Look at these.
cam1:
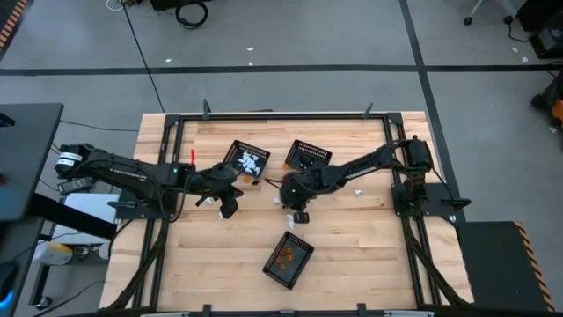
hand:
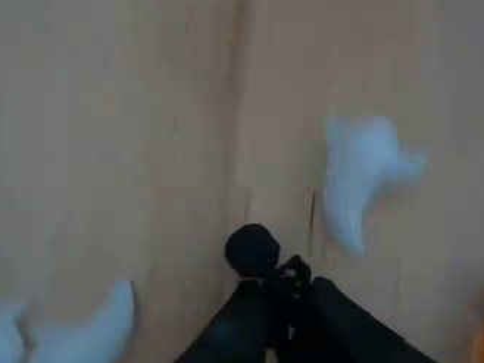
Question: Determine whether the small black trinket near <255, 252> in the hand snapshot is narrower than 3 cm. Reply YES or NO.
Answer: YES.

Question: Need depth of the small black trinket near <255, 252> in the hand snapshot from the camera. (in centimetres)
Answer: 11

